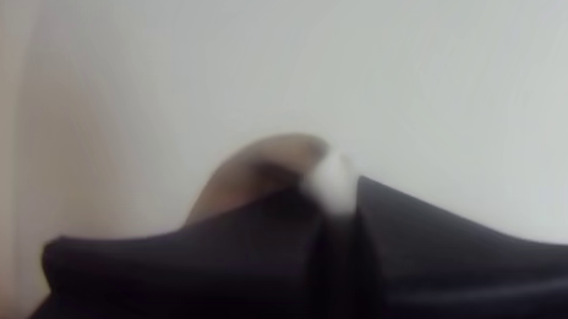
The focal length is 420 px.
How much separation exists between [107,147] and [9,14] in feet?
2.166

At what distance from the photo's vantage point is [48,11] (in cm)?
90.0

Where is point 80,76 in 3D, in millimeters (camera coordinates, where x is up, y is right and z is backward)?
(158, -448, -828)

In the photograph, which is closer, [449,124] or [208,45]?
[449,124]

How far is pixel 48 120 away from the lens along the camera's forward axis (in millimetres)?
894

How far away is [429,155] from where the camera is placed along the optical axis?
0.525 meters

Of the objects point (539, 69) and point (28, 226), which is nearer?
point (539, 69)

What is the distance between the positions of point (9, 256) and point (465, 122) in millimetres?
1242

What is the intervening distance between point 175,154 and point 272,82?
21.8cm

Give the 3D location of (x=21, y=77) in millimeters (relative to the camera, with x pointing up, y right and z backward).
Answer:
(177, -718, -963)

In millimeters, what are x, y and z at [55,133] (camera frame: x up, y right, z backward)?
(34, -533, -877)

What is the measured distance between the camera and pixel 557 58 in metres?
0.441

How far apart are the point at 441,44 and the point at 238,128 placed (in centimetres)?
32.4

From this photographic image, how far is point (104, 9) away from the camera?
0.789 meters

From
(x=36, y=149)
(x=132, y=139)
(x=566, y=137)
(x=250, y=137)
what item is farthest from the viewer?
(x=36, y=149)

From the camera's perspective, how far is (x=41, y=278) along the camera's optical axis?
947 millimetres

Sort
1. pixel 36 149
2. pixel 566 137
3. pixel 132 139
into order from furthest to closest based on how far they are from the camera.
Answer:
pixel 36 149, pixel 132 139, pixel 566 137

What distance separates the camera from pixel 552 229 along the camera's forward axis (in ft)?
1.514

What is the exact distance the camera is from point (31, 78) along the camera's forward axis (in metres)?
0.934

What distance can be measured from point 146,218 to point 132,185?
0.067 m

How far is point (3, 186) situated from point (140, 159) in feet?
2.097

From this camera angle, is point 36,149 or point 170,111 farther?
point 36,149

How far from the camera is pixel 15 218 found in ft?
3.293
